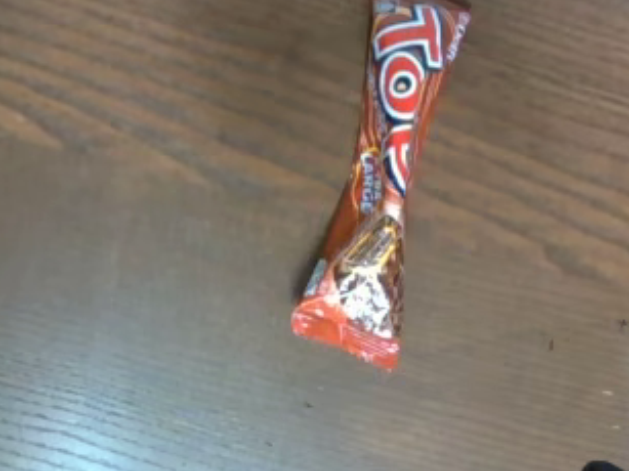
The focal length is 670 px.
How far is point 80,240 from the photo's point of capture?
0.31 meters

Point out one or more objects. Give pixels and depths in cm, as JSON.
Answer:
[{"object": "bar", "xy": [382, 181], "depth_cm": 31.3}]

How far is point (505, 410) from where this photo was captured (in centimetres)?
33.9

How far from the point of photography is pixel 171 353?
12.44 inches

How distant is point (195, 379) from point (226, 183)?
9.7cm

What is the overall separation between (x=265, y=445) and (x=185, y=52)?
0.20m

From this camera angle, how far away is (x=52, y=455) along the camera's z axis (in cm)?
30.6

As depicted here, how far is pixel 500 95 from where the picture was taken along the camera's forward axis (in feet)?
1.13

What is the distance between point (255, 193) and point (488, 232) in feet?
0.39

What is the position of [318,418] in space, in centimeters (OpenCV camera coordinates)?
(0.1, 9.0, 32.6)

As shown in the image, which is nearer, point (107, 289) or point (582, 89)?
point (107, 289)

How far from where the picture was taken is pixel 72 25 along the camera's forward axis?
0.31 metres

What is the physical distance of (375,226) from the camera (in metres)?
0.31

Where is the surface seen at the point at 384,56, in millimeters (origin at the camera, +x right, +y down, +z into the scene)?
(31, -82, 315)

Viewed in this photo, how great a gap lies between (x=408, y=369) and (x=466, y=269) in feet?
0.19

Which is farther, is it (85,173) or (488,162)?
(488,162)

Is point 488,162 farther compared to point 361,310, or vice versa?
point 488,162

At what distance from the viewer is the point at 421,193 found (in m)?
0.34
